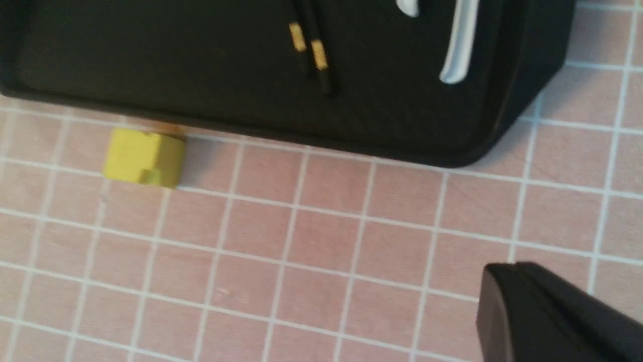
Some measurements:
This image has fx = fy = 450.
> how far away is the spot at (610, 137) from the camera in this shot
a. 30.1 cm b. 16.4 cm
a
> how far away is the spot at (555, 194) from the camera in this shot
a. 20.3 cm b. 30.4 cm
b
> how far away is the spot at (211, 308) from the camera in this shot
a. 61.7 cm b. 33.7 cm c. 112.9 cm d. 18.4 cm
b
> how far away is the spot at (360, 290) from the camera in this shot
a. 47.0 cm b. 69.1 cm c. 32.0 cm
c
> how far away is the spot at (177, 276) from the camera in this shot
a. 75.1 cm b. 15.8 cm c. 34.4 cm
c
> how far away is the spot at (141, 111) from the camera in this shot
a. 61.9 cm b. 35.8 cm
b
